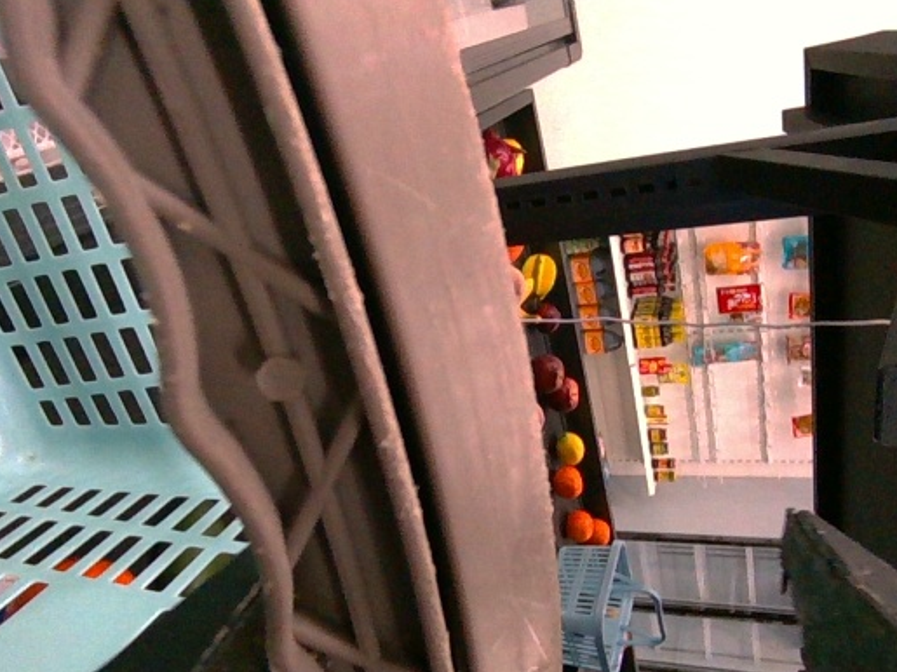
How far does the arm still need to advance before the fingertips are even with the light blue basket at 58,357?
19.1 cm.
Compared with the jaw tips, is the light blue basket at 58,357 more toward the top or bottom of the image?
Top.
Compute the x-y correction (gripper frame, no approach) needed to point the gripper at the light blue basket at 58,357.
Left 20.0 cm, then down 7.4 cm.
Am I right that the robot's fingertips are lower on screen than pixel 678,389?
Yes.
